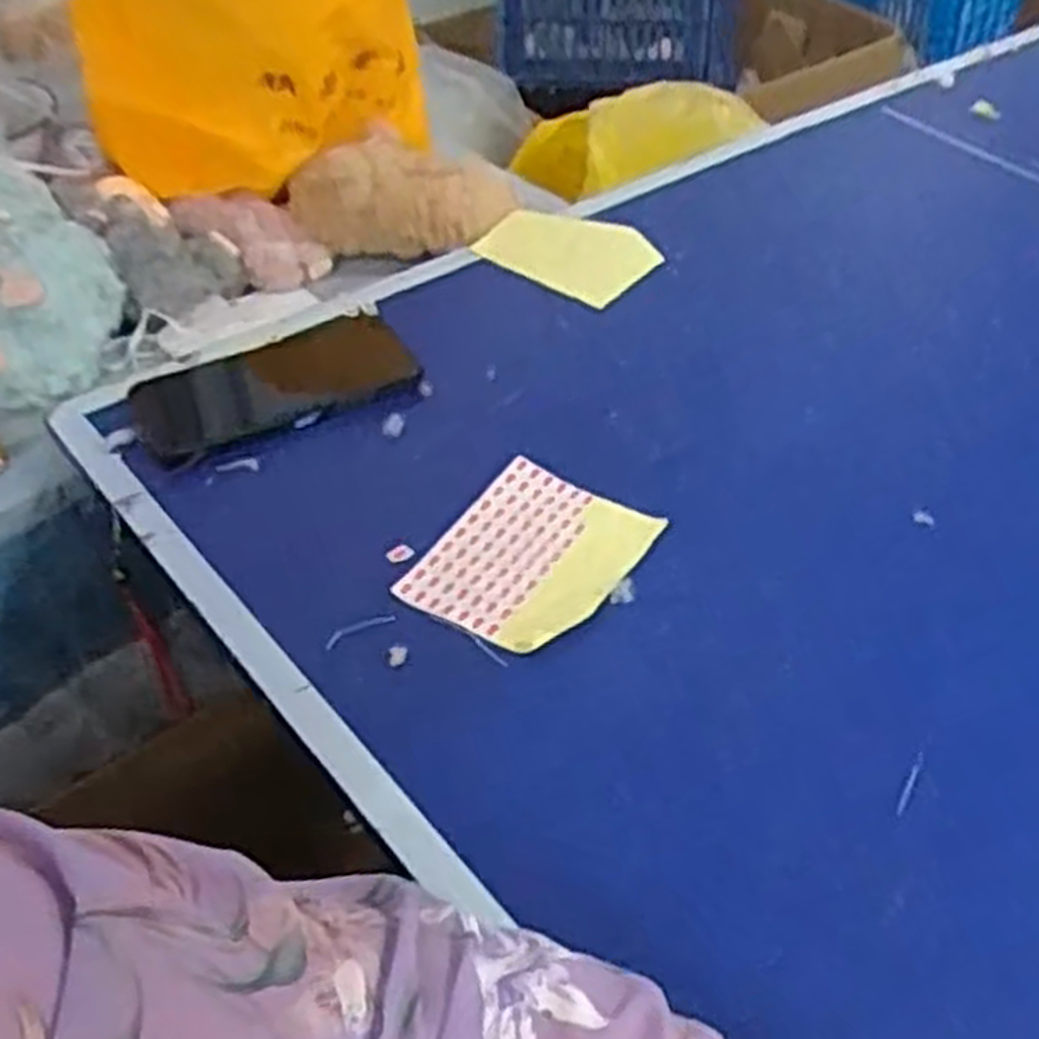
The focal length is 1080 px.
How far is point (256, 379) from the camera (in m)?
0.669
